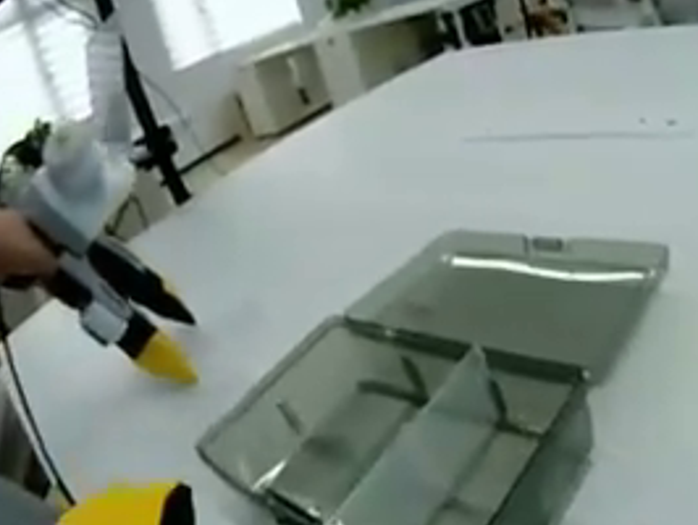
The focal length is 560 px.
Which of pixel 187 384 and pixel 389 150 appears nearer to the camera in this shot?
pixel 187 384

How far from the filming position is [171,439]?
14.28 inches

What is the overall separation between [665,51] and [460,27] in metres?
3.380

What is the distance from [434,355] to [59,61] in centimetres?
494.5

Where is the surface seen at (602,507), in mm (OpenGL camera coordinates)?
(99, -105, -198)

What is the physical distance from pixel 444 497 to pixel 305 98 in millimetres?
4983

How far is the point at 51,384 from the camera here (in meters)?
0.521

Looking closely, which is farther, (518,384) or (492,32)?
(492,32)

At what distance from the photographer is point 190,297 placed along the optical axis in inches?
22.05

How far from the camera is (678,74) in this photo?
62.7 centimetres

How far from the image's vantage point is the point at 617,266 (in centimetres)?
29.3

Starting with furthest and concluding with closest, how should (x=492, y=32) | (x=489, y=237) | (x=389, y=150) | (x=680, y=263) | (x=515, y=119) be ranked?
(x=492, y=32) > (x=389, y=150) > (x=515, y=119) > (x=489, y=237) > (x=680, y=263)

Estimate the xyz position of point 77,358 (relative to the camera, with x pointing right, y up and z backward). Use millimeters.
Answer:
(-303, -101, -550)

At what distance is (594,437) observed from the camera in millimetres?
232

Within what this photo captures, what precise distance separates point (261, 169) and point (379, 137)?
0.218m

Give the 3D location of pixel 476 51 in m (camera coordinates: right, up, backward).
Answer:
(0.286, 0.508, -1.238)

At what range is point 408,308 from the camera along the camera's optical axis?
338mm

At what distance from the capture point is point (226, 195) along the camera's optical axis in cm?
84.9

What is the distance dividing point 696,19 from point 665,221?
1436 mm

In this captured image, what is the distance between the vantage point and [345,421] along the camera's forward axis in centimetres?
31.2

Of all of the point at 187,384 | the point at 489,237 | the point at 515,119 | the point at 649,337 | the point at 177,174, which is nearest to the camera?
the point at 649,337

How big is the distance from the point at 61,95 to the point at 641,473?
4.993 meters

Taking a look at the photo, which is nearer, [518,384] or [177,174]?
[518,384]
